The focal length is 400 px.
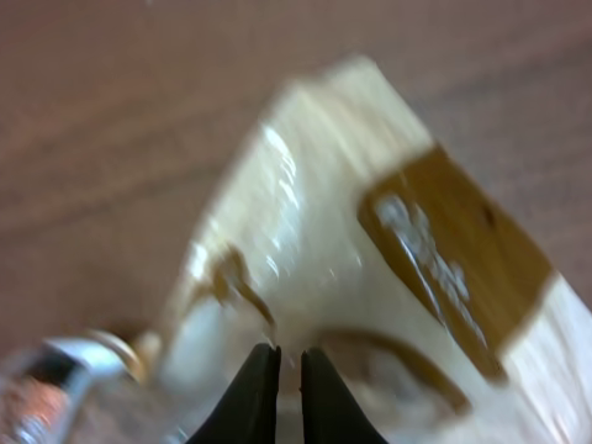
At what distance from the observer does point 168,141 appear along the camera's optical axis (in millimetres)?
180

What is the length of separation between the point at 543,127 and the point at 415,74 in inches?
2.21

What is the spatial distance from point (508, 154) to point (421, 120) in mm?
37

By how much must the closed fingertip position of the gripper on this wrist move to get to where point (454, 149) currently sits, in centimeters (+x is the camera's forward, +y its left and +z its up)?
(6.9, -6.6, 6.4)

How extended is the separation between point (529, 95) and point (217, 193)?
13.6cm

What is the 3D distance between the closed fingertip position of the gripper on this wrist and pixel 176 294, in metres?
0.089

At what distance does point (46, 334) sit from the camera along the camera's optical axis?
0.173 m

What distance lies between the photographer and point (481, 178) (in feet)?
0.529

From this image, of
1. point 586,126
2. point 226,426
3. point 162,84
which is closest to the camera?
point 226,426

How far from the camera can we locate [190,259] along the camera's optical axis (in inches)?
6.60

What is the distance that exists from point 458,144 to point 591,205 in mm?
55

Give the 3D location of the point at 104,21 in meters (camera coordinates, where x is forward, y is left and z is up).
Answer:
(0.193, 0.094, 0.098)

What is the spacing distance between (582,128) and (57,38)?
242 millimetres

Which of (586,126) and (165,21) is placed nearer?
(586,126)

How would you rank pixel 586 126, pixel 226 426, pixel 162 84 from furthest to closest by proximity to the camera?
pixel 162 84, pixel 586 126, pixel 226 426

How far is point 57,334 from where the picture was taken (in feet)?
0.567

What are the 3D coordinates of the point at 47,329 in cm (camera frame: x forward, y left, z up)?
(17.4, 10.9, -4.7)

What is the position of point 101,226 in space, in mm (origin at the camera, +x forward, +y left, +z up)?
(178, 87, -2)

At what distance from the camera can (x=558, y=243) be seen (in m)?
0.154

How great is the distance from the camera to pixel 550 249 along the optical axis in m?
0.154

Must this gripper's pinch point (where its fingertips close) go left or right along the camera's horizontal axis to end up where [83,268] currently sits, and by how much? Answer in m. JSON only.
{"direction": "left", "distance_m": 0.093}

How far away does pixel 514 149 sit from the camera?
0.161 m

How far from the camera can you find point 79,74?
7.51 inches

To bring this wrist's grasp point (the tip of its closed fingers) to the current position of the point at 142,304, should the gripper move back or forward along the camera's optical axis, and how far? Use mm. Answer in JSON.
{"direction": "forward", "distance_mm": 75}

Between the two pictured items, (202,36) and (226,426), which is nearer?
(226,426)

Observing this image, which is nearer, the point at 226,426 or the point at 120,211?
the point at 226,426

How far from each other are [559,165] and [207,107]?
149 mm
